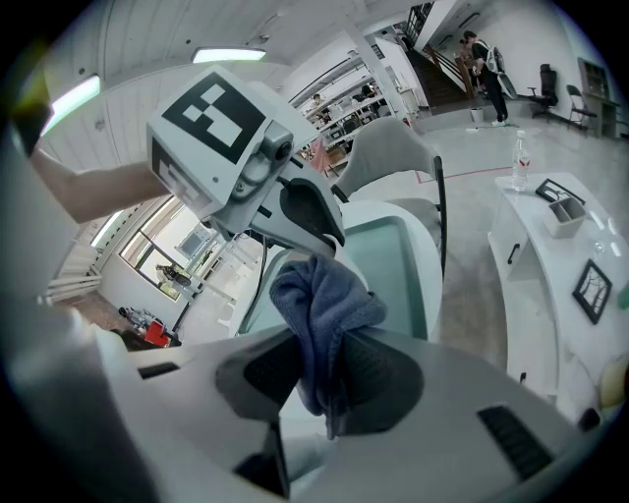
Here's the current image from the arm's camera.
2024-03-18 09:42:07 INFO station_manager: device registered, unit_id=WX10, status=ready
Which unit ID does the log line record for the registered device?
WX10

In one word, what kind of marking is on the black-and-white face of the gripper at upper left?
Checkered

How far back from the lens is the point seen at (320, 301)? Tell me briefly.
The depth of the point seen at (320, 301) is 98 millimeters.

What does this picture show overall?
A wide-angle view of a bright indoor workspace shows two grippers at a blue cloth above a tray, with a chair, a white cabinet and a person in the background.

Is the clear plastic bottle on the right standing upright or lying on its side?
The bottle is standing upright.

